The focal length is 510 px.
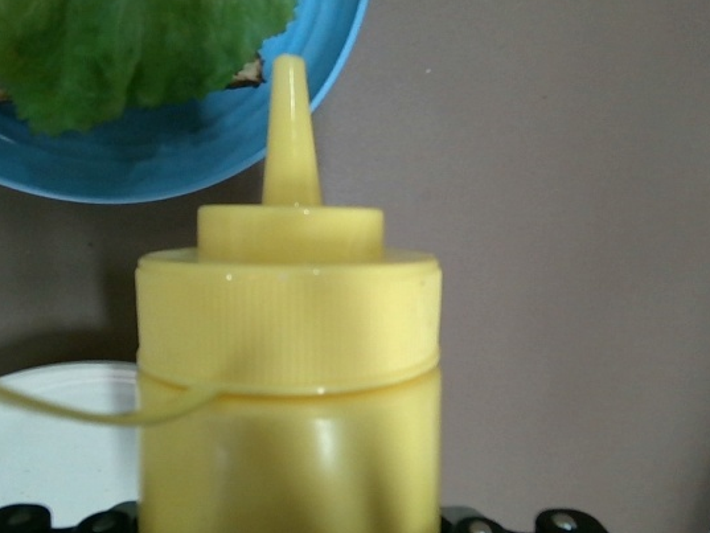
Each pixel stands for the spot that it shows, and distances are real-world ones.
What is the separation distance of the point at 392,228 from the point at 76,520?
0.220 metres

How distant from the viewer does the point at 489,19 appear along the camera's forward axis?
0.243 meters

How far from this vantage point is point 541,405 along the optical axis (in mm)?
329

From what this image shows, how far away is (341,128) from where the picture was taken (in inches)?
9.36

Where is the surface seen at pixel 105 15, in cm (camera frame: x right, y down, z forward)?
(-8.2, -8.2, 16.7)

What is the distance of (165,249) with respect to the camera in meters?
0.230

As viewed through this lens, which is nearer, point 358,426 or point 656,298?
point 358,426

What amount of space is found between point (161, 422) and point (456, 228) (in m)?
0.213

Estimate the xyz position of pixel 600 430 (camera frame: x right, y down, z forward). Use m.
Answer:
(0.171, 0.114, 0.354)

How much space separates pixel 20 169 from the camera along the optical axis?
0.613 ft

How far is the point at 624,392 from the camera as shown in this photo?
349 millimetres

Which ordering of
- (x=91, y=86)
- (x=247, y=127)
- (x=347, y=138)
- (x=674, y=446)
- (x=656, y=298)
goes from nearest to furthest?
(x=91, y=86) < (x=247, y=127) < (x=347, y=138) < (x=656, y=298) < (x=674, y=446)

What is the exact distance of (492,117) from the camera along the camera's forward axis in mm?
258

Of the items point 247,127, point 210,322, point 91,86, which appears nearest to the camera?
point 210,322

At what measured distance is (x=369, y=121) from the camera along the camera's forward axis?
0.240 m

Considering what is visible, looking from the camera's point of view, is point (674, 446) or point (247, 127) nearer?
point (247, 127)

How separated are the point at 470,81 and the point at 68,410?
0.238m

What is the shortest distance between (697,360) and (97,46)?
1.321 ft

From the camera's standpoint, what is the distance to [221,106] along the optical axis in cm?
21.2

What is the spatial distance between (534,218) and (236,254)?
233 mm

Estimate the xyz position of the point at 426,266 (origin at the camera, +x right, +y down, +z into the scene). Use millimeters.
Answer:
(13, 0, 96)

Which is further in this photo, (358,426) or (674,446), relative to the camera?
(674,446)

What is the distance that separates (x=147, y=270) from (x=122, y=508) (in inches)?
2.33
